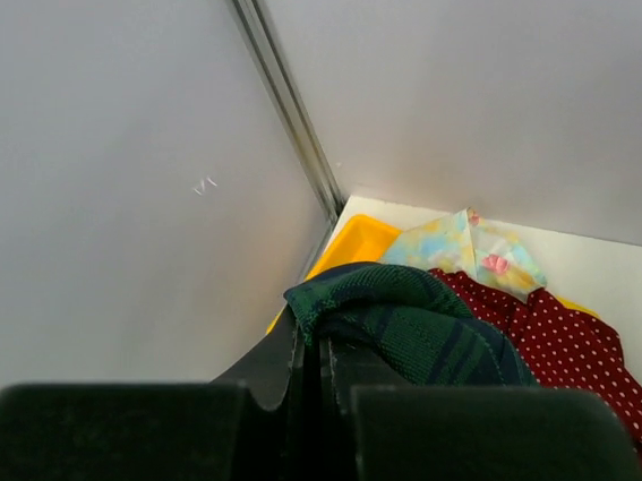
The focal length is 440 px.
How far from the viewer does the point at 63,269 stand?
0.393 meters

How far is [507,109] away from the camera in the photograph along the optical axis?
50.8 cm

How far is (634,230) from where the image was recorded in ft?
1.939

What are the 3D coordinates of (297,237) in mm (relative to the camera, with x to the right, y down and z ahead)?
(-40, -6, 753)

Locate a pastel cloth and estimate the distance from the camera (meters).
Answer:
(469, 249), 0.597 meters

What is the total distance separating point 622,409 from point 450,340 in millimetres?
425

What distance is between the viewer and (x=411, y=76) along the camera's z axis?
0.525 metres

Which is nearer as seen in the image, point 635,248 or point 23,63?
point 23,63

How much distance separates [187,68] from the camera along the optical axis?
1.537 feet

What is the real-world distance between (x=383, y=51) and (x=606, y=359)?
1.375ft

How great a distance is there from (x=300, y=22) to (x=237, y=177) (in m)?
0.203

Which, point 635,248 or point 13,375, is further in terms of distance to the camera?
point 635,248

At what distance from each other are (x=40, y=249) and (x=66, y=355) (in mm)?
109

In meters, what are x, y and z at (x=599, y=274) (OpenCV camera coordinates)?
(0.389, 0.047, 0.609)

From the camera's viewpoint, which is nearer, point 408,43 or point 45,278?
point 45,278

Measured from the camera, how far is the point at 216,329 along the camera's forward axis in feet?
1.992

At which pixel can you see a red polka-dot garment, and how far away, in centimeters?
(571, 345), 48.5 centimeters

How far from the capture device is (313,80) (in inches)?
23.41

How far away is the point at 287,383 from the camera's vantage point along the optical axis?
7.5 centimetres
